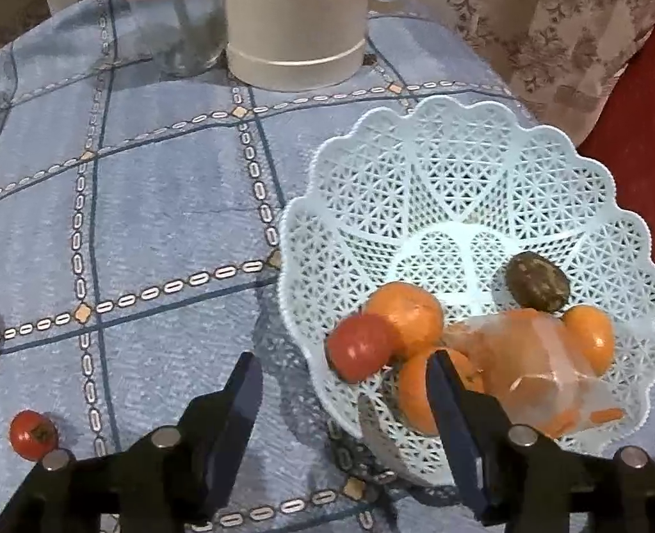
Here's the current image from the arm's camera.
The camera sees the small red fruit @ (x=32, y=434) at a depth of 150 millimeters.
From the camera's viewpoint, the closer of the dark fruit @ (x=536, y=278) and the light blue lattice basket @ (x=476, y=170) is the dark fruit.
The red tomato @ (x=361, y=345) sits 158 millimeters from the camera.
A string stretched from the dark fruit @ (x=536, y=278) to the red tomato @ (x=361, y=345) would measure 110 millimeters.
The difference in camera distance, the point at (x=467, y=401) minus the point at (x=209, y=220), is -141 millimeters.
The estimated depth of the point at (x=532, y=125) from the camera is 305 millimeters.
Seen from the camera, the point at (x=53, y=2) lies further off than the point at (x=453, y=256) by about 45 millimeters.
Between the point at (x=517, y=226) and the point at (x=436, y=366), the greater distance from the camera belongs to the point at (x=517, y=226).
